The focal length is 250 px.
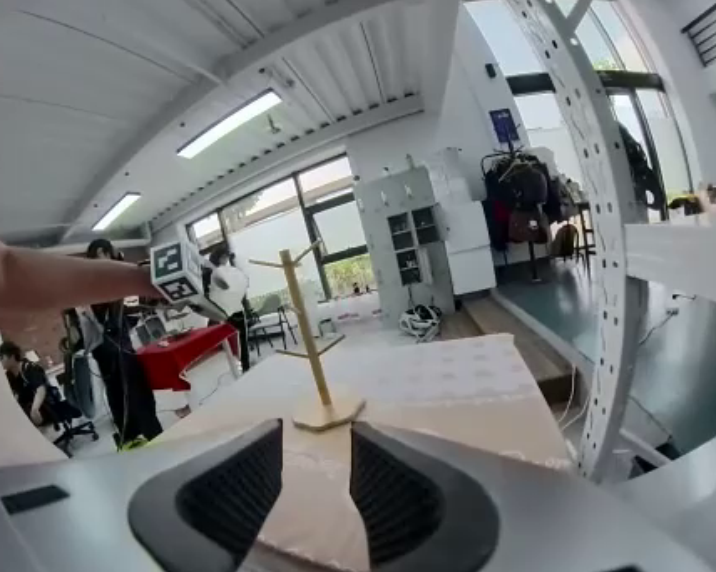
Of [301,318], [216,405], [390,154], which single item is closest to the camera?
[301,318]

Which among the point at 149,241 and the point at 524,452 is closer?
the point at 524,452

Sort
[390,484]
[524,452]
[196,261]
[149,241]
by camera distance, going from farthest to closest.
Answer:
[149,241]
[196,261]
[524,452]
[390,484]

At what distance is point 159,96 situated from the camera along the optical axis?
1557mm

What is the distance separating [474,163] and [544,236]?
1.282m

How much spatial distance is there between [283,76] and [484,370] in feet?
9.437

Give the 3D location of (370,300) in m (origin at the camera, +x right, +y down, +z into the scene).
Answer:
(0.177, 0.196, 3.536)

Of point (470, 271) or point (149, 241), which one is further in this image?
point (149, 241)

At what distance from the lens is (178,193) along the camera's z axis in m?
3.634

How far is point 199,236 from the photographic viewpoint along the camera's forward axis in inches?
170.14

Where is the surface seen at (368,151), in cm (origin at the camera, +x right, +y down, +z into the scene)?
(18.6, -188.4, 337.1)

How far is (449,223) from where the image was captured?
9.384 feet

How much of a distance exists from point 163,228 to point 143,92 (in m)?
3.587

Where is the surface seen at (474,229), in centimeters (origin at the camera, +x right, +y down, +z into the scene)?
(133.6, -64.4, 281.9)

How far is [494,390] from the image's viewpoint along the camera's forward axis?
16.98 inches

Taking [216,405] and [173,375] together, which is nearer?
[216,405]

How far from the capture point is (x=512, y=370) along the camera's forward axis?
1.571 feet

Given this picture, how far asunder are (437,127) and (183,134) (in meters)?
3.184

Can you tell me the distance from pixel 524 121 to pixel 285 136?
3.379 m

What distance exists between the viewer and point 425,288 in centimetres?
310.8

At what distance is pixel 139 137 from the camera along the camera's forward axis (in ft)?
6.013

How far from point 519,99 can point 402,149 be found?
1908mm

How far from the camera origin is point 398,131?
325.3 cm
